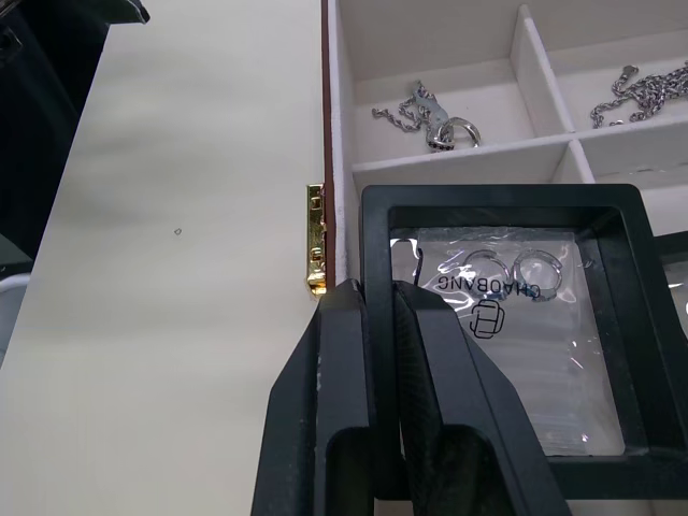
Question: Find the depth of the point at [226, 241].
Answer: About 185 millimeters

Question: Check if the point at [677, 439] is closer to camera than the point at [192, 183]. Answer yes or no.
Answer: Yes

Question: From where the camera stands, is the point at [585, 491] or the point at [331, 202] closer?
Answer: The point at [585, 491]

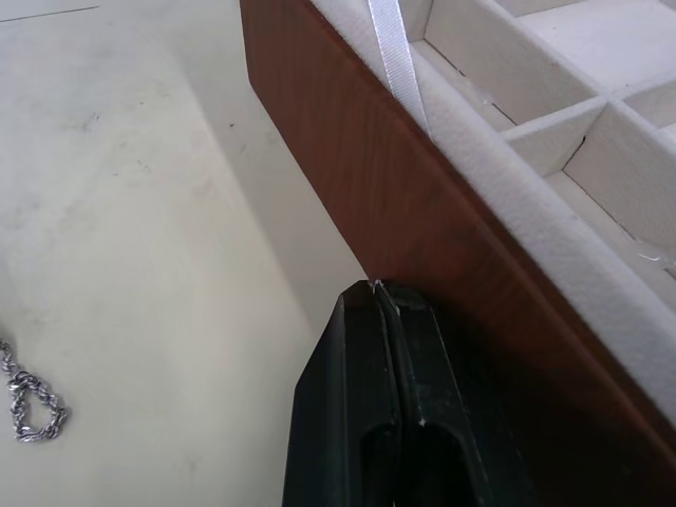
Question: Find the depth of the point at [64, 406].
Answer: About 91 millimeters

Question: Check if the point at [258, 429] is closer to camera than the point at [61, 182]. Answer yes or no.
Answer: Yes

Question: From where the camera stands, is the point at [298, 93] or the point at [459, 47] closer?
Answer: The point at [298, 93]

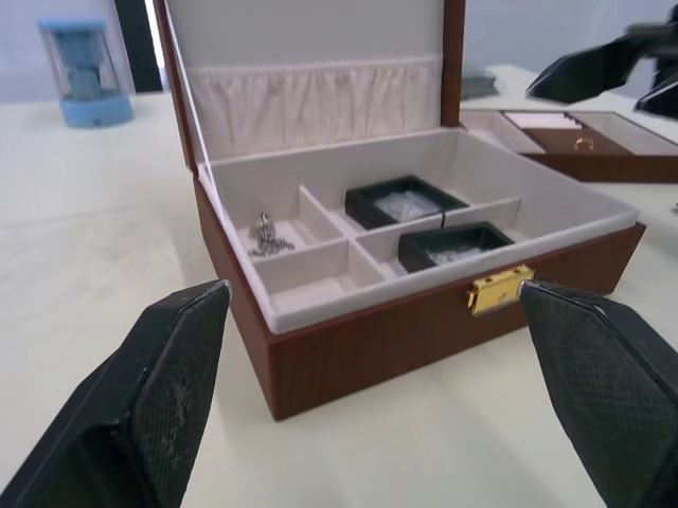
Question: Find the depth of the point at [603, 457].
Answer: About 70 millimeters

Question: Check if the point at [590, 210] is closer to camera than the point at [600, 178]. Answer yes or no.
Answer: Yes

Question: From where the camera stands, is the point at [323, 464] or the point at [392, 177] closer?
Answer: The point at [323, 464]

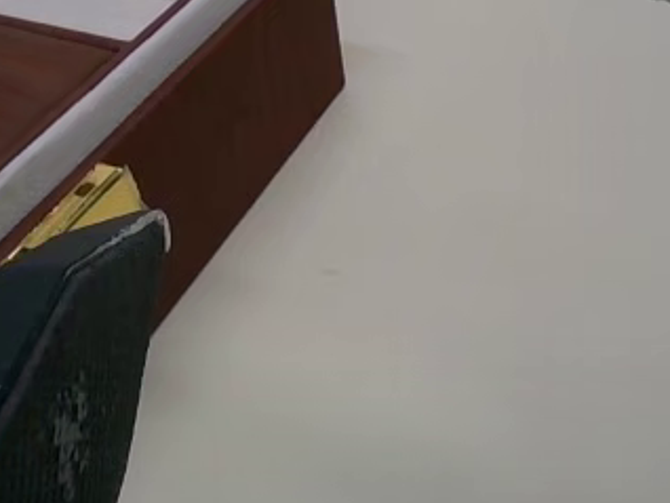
Question: Find the depth of the point at [95, 483].
Answer: About 80 millimeters

Question: From where the camera stands, is the point at [397, 327] or the point at [108, 9] closer?
Answer: The point at [397, 327]

